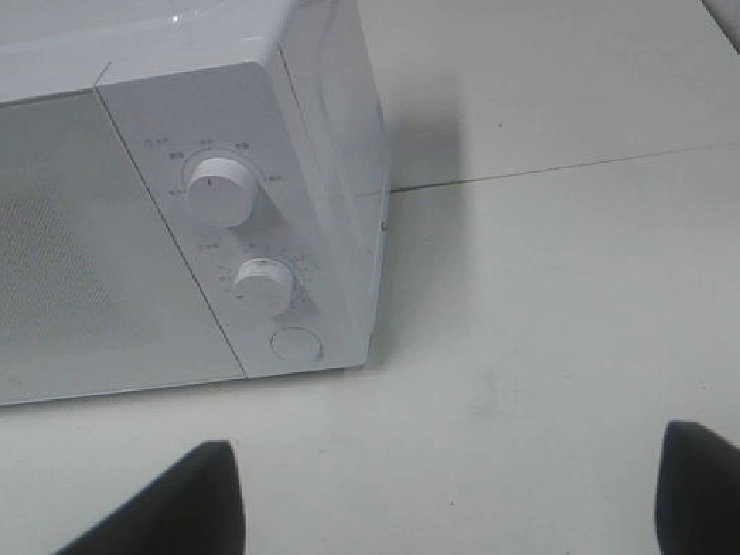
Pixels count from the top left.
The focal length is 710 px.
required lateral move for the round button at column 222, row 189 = Left.
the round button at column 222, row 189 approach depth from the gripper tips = 288 mm.
